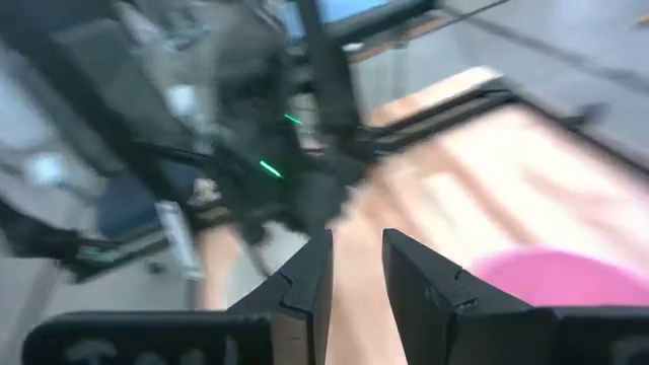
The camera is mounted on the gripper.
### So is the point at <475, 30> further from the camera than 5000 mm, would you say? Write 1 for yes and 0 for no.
0

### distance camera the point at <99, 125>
485 mm

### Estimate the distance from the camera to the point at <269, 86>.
316 mm

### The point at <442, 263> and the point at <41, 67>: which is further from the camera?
the point at <41, 67>

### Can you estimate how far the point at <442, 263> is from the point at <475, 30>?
3412 mm

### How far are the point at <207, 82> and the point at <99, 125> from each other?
279 mm

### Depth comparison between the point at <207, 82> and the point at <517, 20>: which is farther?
the point at <517, 20>

